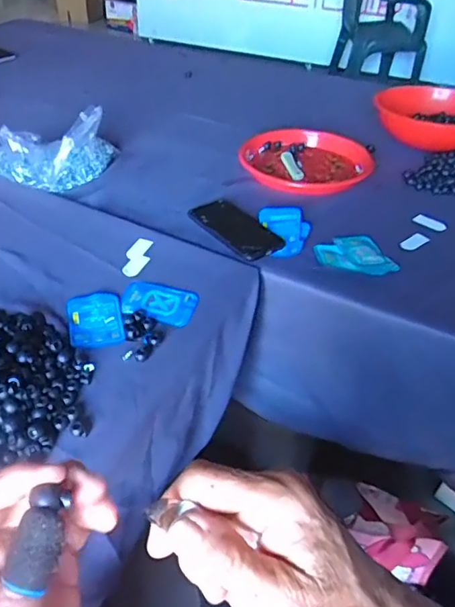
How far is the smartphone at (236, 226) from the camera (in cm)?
82.5
